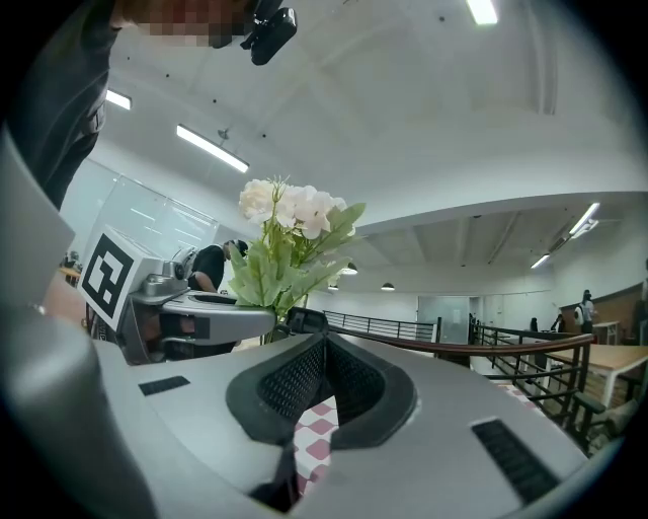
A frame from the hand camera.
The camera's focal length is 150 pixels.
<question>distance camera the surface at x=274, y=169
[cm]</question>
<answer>336.9 cm</answer>
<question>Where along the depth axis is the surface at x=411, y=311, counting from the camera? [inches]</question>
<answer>265.5 in</answer>
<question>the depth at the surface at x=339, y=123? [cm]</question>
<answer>221.1 cm</answer>
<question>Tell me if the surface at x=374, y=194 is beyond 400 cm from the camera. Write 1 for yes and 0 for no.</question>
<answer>0</answer>
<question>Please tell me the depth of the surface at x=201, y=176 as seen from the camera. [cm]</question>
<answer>301.5 cm</answer>
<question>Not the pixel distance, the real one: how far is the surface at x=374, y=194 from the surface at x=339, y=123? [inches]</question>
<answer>59.8 in</answer>
